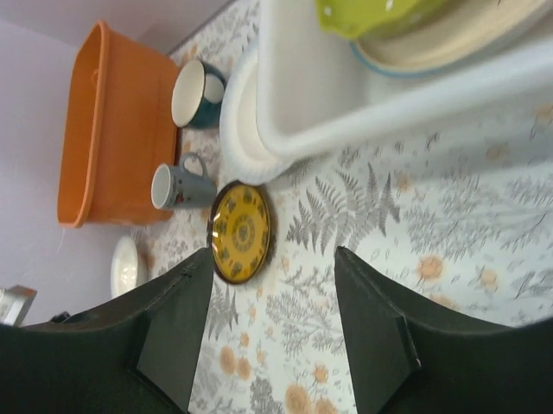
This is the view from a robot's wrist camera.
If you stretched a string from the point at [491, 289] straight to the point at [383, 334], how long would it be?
The distance is about 22.6 cm.

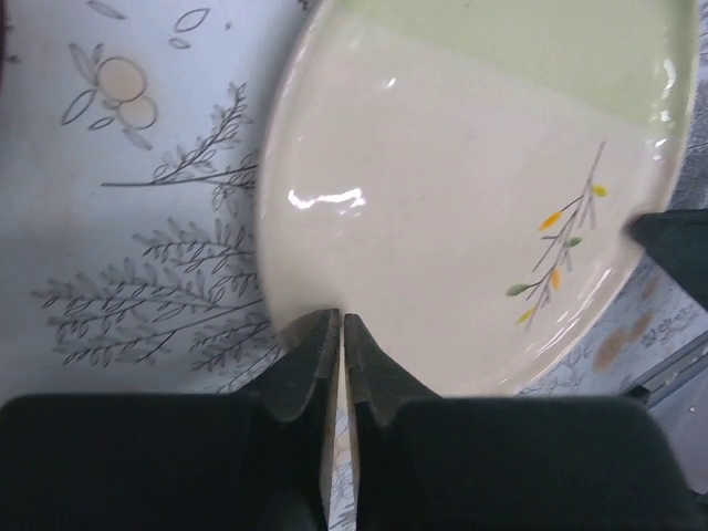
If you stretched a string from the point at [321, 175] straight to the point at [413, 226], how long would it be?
The distance is about 4.3 cm.

